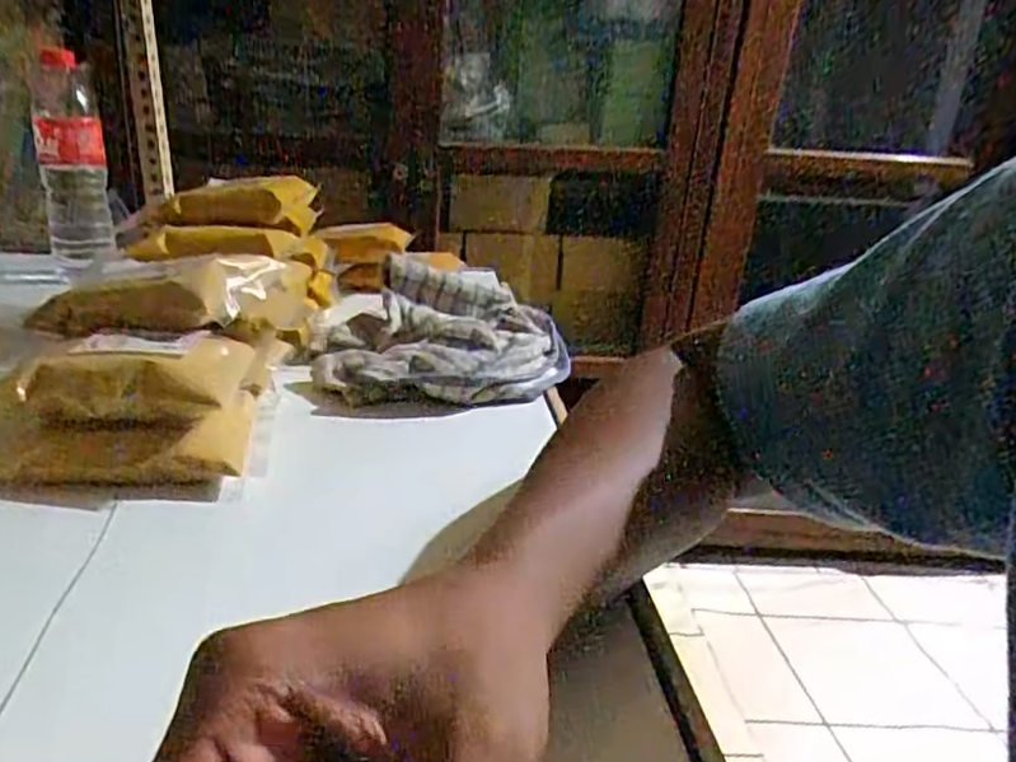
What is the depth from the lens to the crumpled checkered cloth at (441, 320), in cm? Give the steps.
Opposite edges: (311, 343), (566, 346)
Physical size parallel to the image plane ≈ 20.1 cm
Size in pixels = √((566 − 311)² + (346 − 343)²) = 255 px
Focal length ≈ 760 px
Depth = focal length × physical size ÷ size in pixels = 760 × 20.1 ÷ 255 = 59.9 cm
